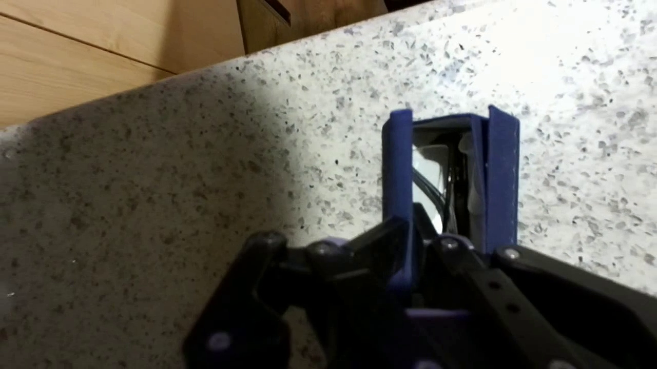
The depth of the surface at 3,214 minus the depth of the surface at 567,66 comes out to 0.11 m.
Of the surface at 110,29 and the surface at 19,299, the more distant from the viewpoint is the surface at 110,29.
From the surface at 643,324 to the surface at 3,214 it is 0.40 m.
The surface at 643,324 lies at roughly 0.09 m from the camera.
